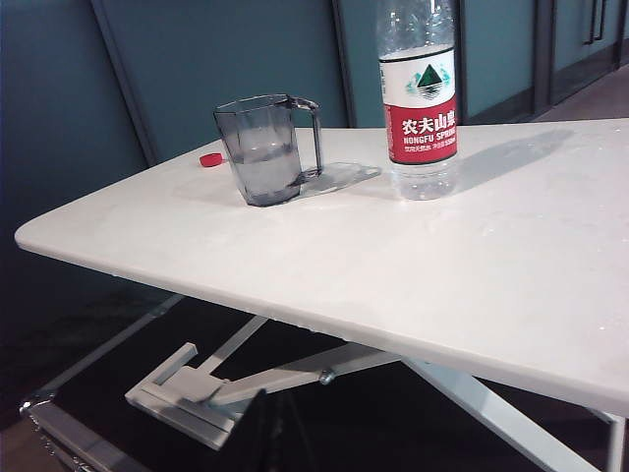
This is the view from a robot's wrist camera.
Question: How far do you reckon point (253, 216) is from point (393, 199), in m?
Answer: 0.146 metres

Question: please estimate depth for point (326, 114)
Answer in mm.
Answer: 2123 millimetres

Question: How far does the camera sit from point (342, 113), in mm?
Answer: 2198 millimetres

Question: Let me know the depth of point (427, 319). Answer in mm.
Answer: 273 millimetres

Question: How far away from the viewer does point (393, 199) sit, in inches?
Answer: 17.6 inches

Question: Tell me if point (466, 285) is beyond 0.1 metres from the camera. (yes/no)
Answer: Yes

